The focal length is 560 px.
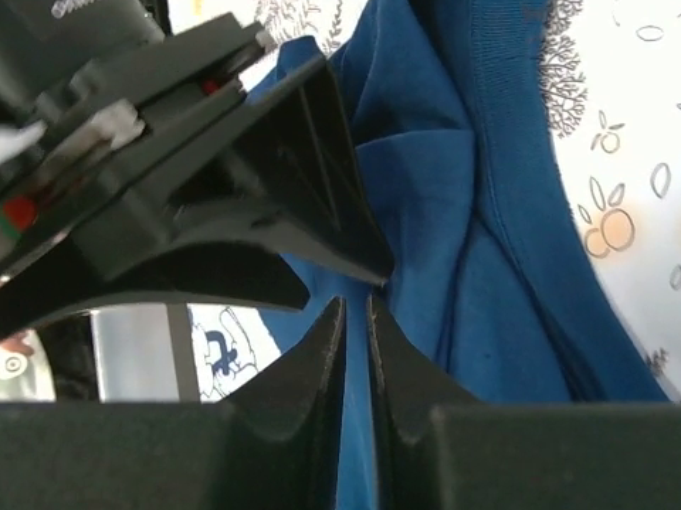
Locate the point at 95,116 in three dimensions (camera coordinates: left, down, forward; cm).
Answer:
(4.4, -2.5, 10.1)

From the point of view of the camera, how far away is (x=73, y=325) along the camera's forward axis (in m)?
1.10

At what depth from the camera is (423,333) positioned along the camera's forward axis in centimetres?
19.7

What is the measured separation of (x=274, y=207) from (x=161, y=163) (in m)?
0.04

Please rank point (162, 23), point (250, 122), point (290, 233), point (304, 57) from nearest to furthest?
point (250, 122) < point (290, 233) < point (304, 57) < point (162, 23)

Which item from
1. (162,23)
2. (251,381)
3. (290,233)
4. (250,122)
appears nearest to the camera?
(251,381)

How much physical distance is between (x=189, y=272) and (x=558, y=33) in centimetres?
13.8

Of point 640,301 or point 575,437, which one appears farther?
point 640,301

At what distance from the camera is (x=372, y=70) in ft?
0.65

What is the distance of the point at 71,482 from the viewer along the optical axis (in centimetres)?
3.2

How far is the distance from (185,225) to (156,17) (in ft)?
1.46

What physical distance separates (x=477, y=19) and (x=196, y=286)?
0.413 ft

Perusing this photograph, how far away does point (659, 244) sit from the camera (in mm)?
143

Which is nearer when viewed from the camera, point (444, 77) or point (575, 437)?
point (575, 437)

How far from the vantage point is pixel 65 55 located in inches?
4.87

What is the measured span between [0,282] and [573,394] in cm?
16.0

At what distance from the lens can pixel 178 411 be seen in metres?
0.04

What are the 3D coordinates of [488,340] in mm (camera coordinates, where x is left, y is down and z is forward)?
(-49, 28, 183)

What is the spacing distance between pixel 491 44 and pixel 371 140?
5.2 centimetres

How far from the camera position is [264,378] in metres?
0.09

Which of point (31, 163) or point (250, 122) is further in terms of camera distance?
point (250, 122)

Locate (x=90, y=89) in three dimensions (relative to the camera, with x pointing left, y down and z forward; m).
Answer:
(0.049, -0.032, 0.109)

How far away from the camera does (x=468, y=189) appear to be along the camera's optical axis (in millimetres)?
183
